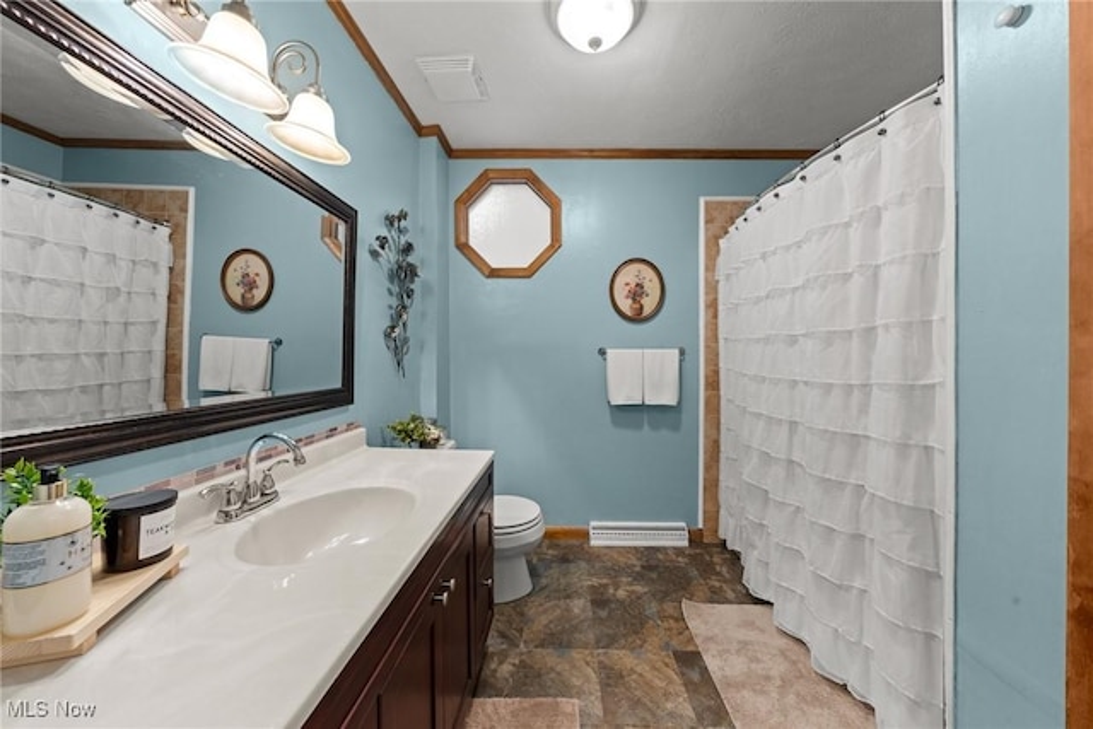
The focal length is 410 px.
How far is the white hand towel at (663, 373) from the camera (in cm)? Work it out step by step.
Opposite edges: (661, 348), (661, 405)
Real size ≈ 34.4 cm
Size in the image = 405 − 348 = 57 px
Depth = focal length × real size ÷ size in the image = 410 × 34.4 ÷ 57 = 247.4 cm
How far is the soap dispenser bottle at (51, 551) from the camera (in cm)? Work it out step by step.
Opposite edges: (45, 465), (45, 633)
Real size ≈ 21.1 cm
Size in the image = 633 − 465 = 168 px
Depth = focal length × real size ÷ size in the image = 410 × 21.1 ÷ 168 = 51.5 cm
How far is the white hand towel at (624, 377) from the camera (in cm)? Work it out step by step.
Opposite edges: (624, 348), (624, 405)
Real size ≈ 34.4 cm
Size in the image = 405 − 348 = 57 px
Depth = focal length × real size ÷ size in the image = 410 × 34.4 ÷ 57 = 247.4 cm
